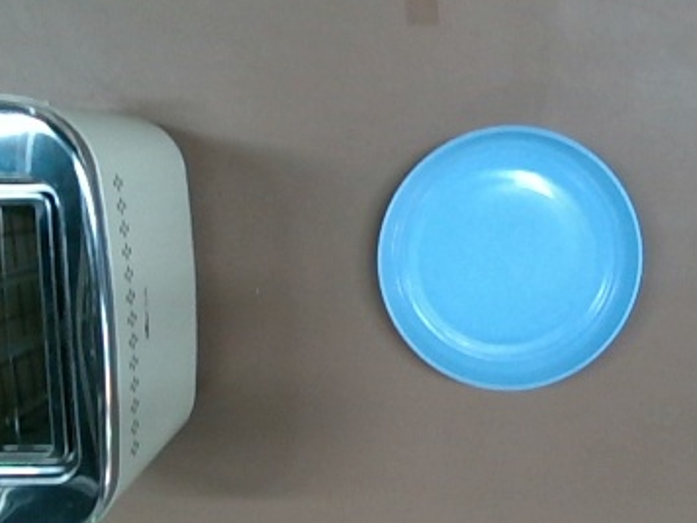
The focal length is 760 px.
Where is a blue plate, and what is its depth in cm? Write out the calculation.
Position in the image: (510, 247)
Endpoints: (378, 257), (641, 257)
Span in pixels = 641 - 378 = 263 px
Real span ≈ 19.8 cm
Distance from the camera = focal length * real span / span in pixels = 760 * 19.8 / 263 = 57.2 cm
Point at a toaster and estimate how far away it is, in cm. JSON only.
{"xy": [57, 212], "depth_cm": 40.0}
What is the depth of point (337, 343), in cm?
59.8
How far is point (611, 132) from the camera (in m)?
0.581
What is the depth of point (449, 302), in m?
0.588
